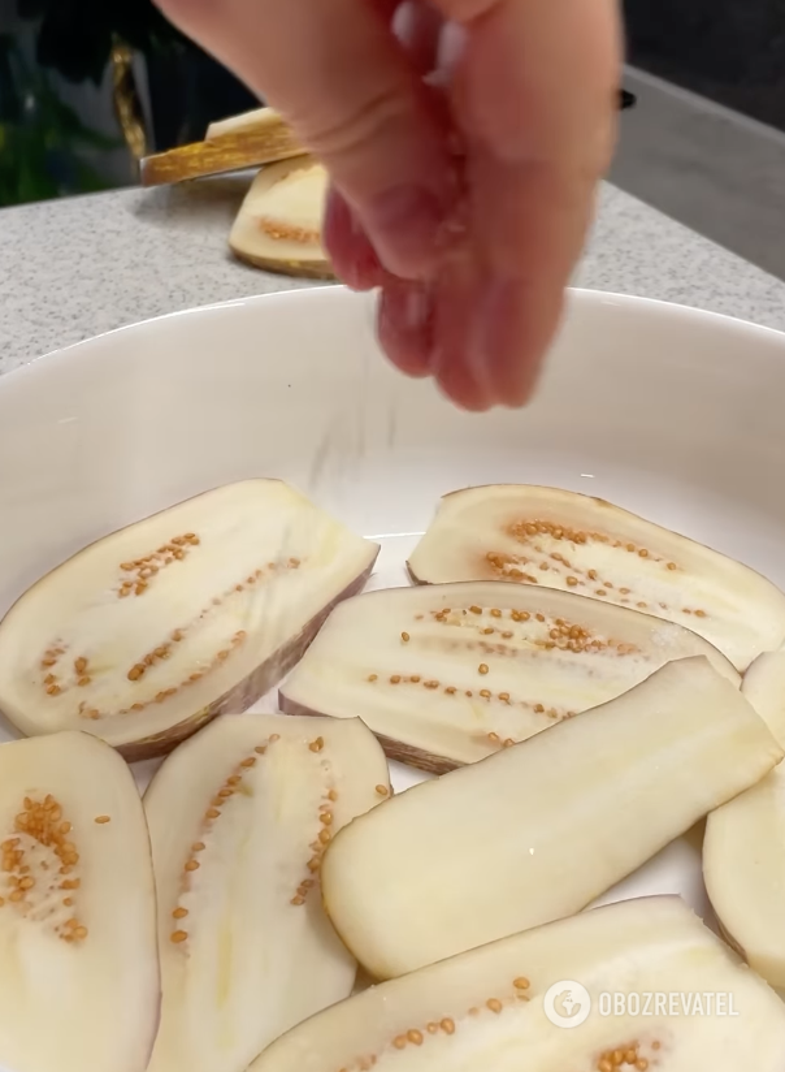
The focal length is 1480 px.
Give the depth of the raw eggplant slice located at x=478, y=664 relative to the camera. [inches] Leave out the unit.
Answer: 14.4
